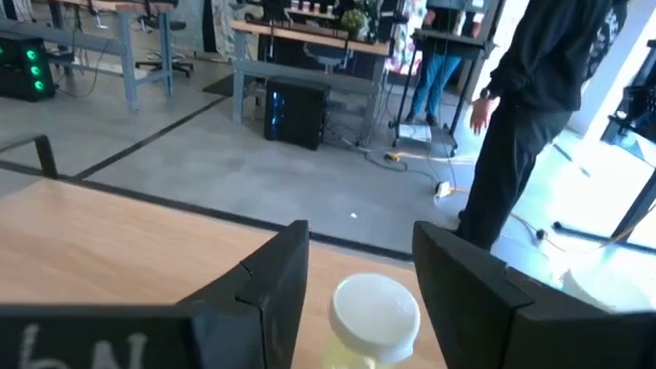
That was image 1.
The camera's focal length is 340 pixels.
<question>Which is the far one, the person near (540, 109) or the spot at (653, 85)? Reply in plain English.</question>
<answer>The spot at (653, 85) is further.</answer>
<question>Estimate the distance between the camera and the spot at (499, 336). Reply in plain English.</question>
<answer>The camera is 0.06 meters from the spot at (499, 336).</answer>
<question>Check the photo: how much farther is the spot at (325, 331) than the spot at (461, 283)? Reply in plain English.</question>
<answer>Depth difference is 0.09 meters.</answer>
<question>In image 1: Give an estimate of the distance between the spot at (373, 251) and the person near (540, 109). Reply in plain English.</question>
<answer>The distance is about 1.04 meters.</answer>
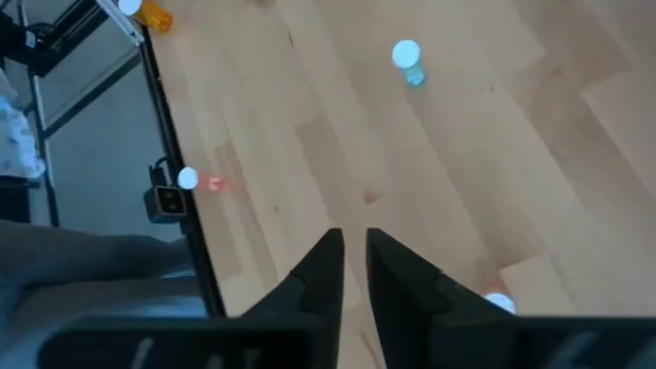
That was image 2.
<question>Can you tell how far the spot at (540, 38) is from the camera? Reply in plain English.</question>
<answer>Roughly 0.34 meters from the viewpoint.</answer>
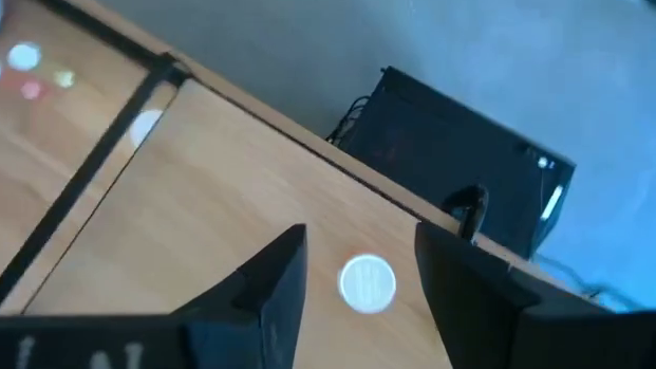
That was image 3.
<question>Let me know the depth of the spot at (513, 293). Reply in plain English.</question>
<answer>0.06 meters.</answer>
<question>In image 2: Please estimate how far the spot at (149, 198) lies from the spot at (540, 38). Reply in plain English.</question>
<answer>Close to 0.50 meters.</answer>
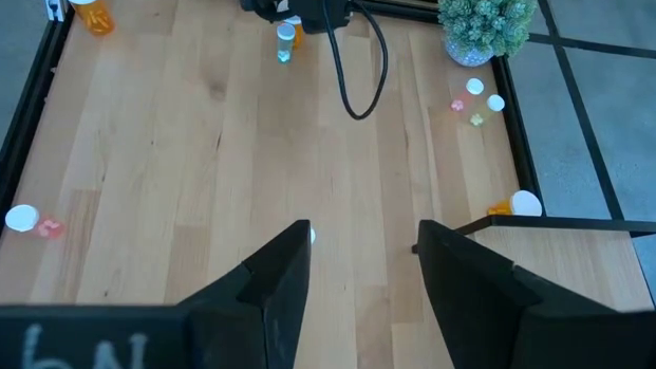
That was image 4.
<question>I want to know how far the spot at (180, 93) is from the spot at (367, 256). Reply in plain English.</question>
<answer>I'd say 0.36 meters.</answer>
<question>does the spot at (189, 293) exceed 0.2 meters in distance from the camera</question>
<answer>yes</answer>
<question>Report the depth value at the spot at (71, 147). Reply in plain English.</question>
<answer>It's about 0.45 meters away.</answer>
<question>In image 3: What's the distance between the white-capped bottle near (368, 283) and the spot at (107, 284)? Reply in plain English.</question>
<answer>0.18 meters</answer>
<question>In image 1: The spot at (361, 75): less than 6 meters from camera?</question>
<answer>yes</answer>
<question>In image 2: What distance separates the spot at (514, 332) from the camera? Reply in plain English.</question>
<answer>The camera is 0.04 meters from the spot at (514, 332).</answer>
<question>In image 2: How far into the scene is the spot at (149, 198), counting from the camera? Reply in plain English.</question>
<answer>Depth: 0.46 meters.</answer>
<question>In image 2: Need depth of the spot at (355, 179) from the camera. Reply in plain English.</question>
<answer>I'd estimate 0.40 meters.</answer>
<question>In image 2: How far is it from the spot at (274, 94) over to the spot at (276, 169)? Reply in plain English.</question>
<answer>Close to 0.11 meters.</answer>
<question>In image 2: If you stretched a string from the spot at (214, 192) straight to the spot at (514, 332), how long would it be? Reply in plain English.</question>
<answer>The distance is about 0.49 meters.</answer>
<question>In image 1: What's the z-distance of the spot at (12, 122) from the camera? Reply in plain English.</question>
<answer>Approximately 2.60 meters.</answer>
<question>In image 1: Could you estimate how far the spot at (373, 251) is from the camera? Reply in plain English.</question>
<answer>1.87 meters from the camera.</answer>
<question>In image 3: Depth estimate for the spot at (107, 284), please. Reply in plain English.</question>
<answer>0.23 meters from the camera.</answer>
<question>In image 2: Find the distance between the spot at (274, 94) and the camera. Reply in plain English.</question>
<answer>It's roughly 0.47 meters from the lens.</answer>
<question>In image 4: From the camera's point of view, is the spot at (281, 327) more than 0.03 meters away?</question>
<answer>yes</answer>
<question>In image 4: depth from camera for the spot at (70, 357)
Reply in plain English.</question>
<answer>I'd estimate 0.04 meters.</answer>
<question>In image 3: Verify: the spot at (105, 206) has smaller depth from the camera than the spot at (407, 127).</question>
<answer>yes</answer>
